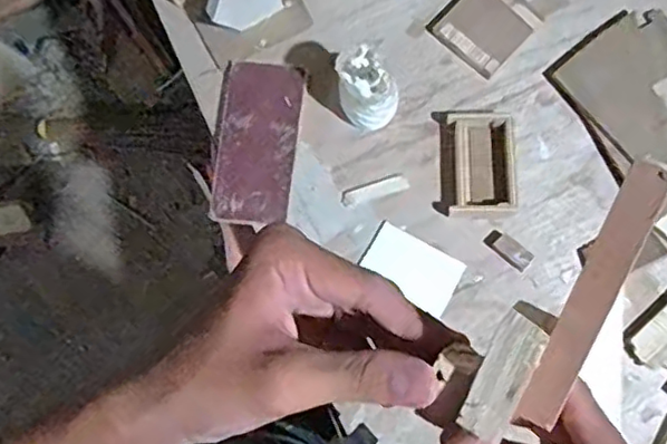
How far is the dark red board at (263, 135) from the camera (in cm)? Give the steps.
Opposite edges: (268, 63), (245, 225)
Actual span ≈ 19.2 cm
Apparent span = √((268 - 245)² + (225 - 63)²) = 164 px
Focal length ≈ 660 px
Depth = focal length × actual span / apparent span = 660 × 19.2 / 164 = 77.3 cm
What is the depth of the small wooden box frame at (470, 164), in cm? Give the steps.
Opposite edges: (475, 111), (475, 214)
Actual span ≈ 11.7 cm
Apparent span = 214 - 111 = 103 px
Depth = focal length × actual span / apparent span = 660 × 11.7 / 103 = 75.0 cm
